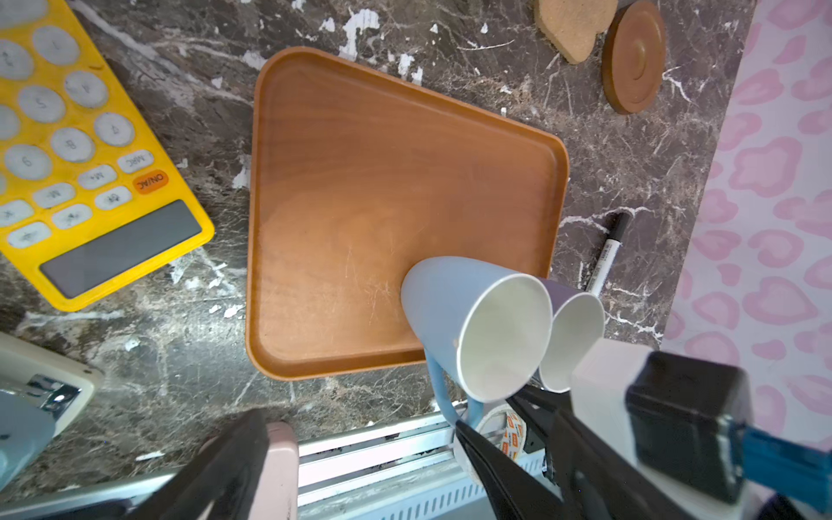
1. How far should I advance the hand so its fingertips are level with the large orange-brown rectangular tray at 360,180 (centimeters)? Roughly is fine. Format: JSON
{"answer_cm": 17}
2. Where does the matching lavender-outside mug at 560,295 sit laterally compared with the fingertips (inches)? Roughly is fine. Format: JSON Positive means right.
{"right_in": 5}
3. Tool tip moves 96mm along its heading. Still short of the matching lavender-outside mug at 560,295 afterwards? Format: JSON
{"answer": true}
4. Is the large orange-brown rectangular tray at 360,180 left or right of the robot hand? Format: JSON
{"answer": "left"}
